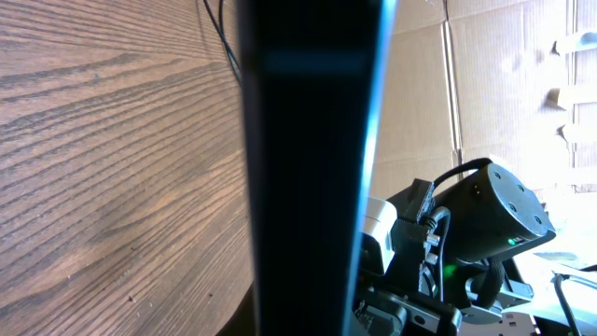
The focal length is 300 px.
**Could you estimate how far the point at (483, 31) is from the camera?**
852 millimeters.

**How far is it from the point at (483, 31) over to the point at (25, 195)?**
1046 millimeters.

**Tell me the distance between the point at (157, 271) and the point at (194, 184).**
95 millimeters.

